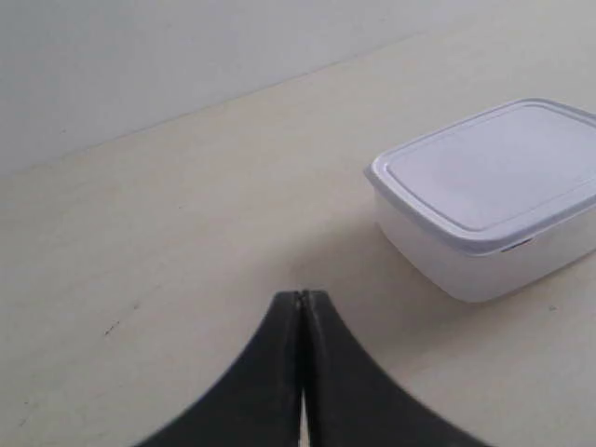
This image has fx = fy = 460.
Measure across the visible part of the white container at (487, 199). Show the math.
Real span ≈ 14.2 cm
Opposite edges: (467, 119), (532, 280)
Apparent span = √((532 − 467)² + (280 − 119)²) = 174 px
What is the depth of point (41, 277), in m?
0.42
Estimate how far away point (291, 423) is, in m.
0.06
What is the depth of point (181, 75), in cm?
63.6
